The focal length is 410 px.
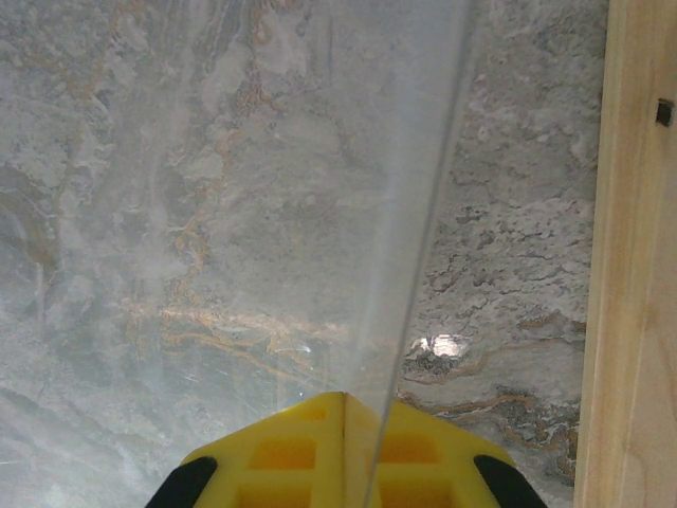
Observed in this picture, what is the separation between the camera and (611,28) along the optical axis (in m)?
0.084

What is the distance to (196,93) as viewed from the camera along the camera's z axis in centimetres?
10.0

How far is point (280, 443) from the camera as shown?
7.1 centimetres

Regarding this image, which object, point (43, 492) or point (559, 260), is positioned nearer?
point (559, 260)

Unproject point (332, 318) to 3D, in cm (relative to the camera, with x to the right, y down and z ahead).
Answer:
(-0.2, 1.8, 12.1)

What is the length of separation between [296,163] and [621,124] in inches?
2.94

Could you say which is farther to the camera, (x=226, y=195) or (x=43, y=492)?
(x=43, y=492)

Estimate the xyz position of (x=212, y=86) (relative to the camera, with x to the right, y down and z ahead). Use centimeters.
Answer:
(-3.1, -4.0, 9.9)

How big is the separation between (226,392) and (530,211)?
0.108 m

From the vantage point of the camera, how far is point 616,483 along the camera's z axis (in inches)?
4.99

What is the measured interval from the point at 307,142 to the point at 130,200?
5.3 cm

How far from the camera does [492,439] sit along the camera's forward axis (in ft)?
0.432

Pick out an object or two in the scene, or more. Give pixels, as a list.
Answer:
- clear pane [213, 213]

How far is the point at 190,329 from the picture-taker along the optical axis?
0.423ft

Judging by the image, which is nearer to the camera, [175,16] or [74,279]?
[175,16]

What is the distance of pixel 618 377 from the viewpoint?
0.116 metres

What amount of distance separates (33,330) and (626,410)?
0.617ft

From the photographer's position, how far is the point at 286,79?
0.096 m
